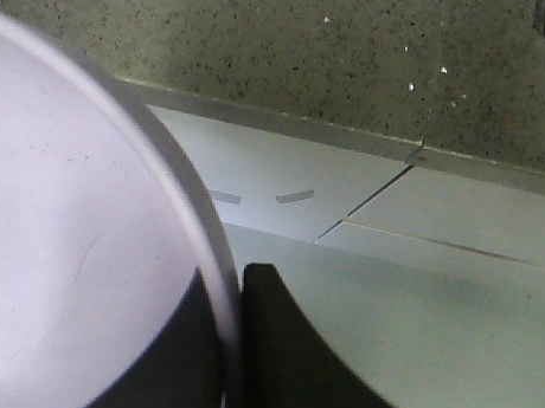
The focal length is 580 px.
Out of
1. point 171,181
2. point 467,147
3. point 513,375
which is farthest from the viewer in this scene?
point 513,375

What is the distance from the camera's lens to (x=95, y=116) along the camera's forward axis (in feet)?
0.432

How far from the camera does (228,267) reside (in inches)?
4.17

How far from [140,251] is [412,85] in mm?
261

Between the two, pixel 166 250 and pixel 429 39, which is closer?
pixel 166 250

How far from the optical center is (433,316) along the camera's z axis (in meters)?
1.188

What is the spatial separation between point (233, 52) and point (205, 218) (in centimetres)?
27.9

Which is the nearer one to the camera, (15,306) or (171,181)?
(171,181)

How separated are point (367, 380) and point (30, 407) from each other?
1062 millimetres

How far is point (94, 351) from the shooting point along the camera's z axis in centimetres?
15.8

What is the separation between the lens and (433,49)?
0.368 m

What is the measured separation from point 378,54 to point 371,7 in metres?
0.032

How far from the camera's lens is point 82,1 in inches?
14.38

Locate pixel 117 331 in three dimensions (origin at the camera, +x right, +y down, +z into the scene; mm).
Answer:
(-41, 34, 155)

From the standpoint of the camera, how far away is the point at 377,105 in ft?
1.185

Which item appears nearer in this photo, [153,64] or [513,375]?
[153,64]

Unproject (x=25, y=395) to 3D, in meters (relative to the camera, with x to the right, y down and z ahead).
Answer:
(-0.067, 0.052, 0.160)

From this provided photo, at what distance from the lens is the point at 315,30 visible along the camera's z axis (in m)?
0.368

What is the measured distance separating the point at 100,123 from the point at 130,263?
3.8 cm

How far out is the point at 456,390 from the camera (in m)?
1.165

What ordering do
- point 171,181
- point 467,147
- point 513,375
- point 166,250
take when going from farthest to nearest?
point 513,375
point 467,147
point 166,250
point 171,181

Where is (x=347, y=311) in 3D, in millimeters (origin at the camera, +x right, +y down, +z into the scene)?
(144, 209, 1172)
